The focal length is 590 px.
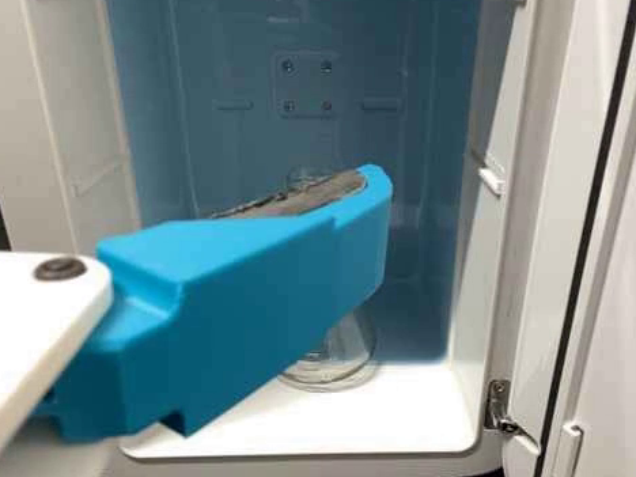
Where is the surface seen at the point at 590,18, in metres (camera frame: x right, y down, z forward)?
(0.109, -0.088, 0.237)

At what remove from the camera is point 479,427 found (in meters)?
0.336

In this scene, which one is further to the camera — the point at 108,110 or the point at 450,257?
the point at 450,257

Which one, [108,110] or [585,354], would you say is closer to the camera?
[585,354]

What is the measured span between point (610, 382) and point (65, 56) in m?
0.295

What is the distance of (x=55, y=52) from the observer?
0.948 feet

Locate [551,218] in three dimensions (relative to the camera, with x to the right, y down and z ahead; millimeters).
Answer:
(107, -9, 269)

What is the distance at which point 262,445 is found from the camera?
357mm

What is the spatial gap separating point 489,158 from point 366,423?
18.1cm

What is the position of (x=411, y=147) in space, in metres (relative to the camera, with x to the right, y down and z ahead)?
(0.075, -0.073, 0.474)

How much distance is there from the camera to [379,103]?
0.461 meters

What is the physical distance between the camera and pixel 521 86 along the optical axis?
0.265 m

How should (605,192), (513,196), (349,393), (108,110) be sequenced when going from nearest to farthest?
(605,192) < (513,196) < (108,110) < (349,393)

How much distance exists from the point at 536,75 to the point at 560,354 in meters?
0.128

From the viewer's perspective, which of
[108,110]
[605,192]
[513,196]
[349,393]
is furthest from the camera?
[349,393]

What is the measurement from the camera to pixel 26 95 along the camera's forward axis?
0.925 ft

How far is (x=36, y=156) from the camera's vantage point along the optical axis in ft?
0.959

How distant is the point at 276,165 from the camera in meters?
0.481

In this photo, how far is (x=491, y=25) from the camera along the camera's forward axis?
11.66 inches

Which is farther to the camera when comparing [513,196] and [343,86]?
[343,86]

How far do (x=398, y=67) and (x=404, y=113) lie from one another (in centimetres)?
3.5

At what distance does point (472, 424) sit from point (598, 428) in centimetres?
9.4

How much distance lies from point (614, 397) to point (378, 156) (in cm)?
27.5
